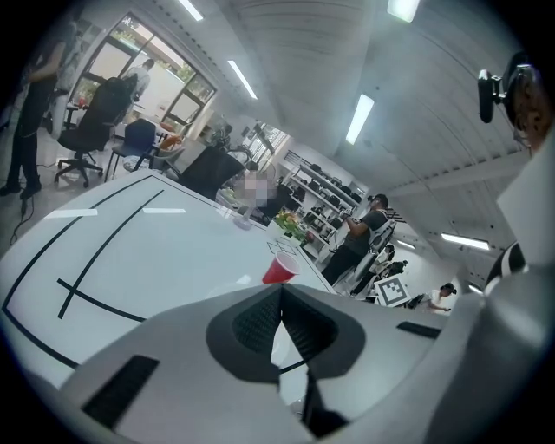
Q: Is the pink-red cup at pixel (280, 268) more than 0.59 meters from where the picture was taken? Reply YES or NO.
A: NO
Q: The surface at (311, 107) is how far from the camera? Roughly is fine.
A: Its depth is about 2.2 meters.
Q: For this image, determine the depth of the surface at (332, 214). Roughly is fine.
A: Its depth is about 3.3 meters.
